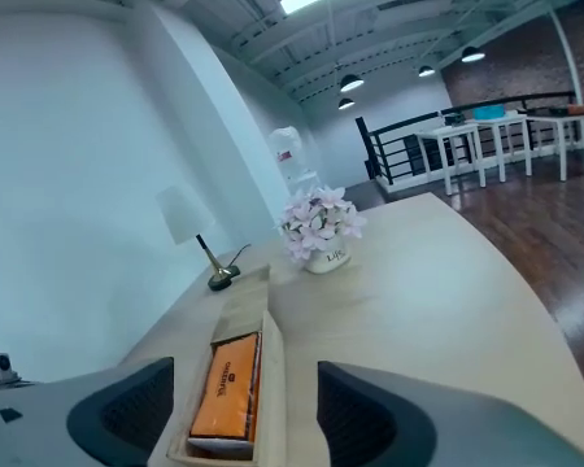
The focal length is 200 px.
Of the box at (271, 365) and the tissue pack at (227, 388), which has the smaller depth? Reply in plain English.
Between the box at (271, 365) and the tissue pack at (227, 388), the one closer to the camera is the tissue pack.

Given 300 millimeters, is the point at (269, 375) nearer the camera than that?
yes

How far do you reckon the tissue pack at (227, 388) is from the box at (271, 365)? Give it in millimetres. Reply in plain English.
Between the tissue pack at (227, 388) and the box at (271, 365), the distance is 68 millimeters.

